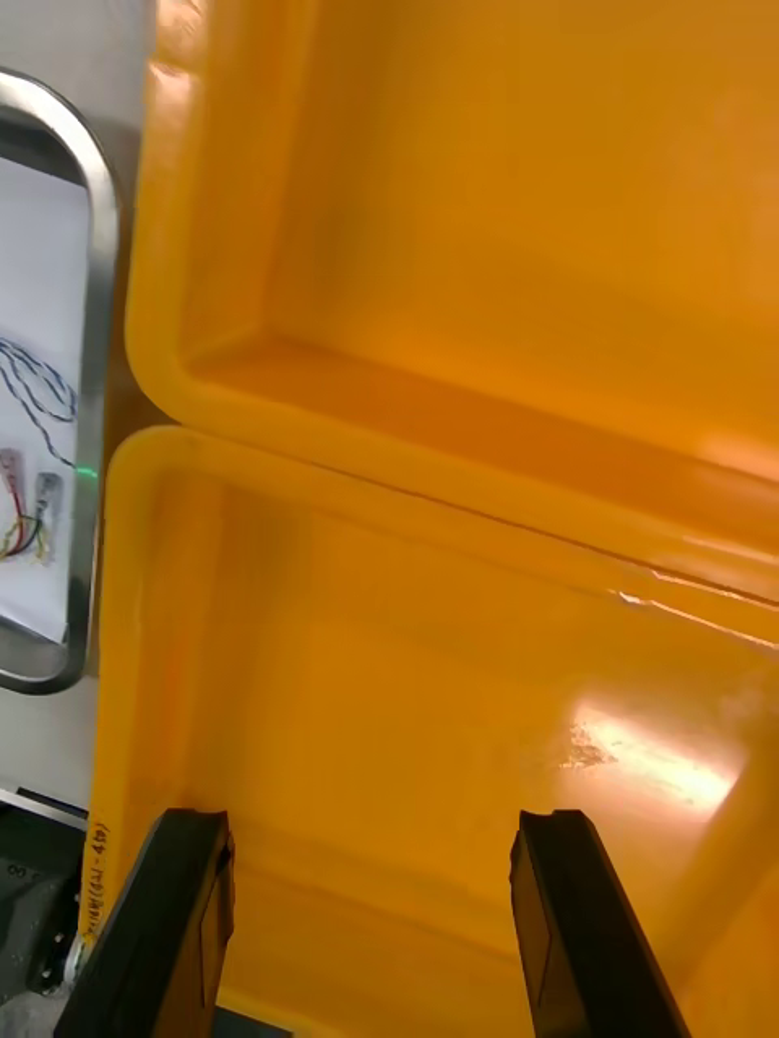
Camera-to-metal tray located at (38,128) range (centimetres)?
About 21.4 cm
